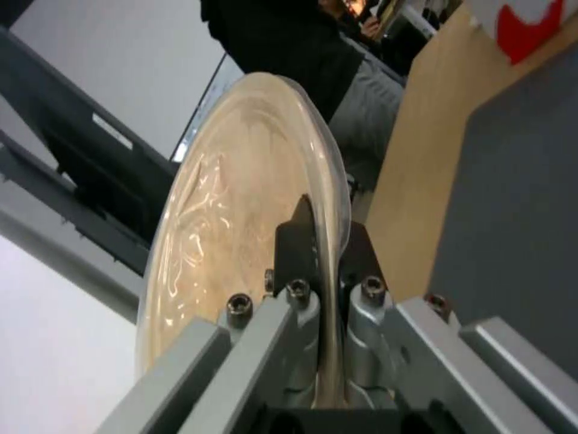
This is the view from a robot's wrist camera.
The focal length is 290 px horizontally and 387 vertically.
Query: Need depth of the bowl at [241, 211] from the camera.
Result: The depth is 0.178 m.
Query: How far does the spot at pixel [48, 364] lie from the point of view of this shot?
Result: About 0.493 m from the camera.
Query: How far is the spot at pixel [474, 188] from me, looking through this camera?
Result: Roughly 0.429 m.
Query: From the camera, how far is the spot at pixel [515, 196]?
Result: I'd say 0.361 m.
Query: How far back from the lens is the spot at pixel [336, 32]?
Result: The depth is 1.048 m.
